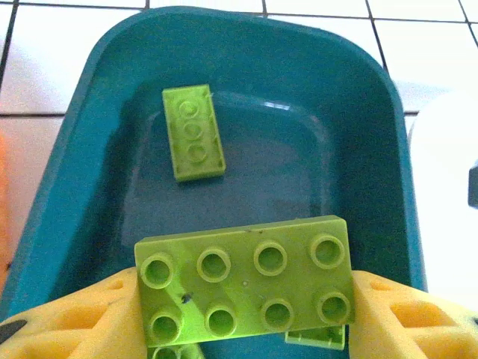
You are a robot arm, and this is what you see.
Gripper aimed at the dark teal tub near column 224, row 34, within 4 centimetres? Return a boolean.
false
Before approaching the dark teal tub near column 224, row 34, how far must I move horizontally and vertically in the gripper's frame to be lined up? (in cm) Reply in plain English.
The gripper should go 1.0 centimetres left and 7.3 centimetres up.
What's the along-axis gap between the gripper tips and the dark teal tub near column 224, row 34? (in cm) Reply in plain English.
Close to 12.2 centimetres.
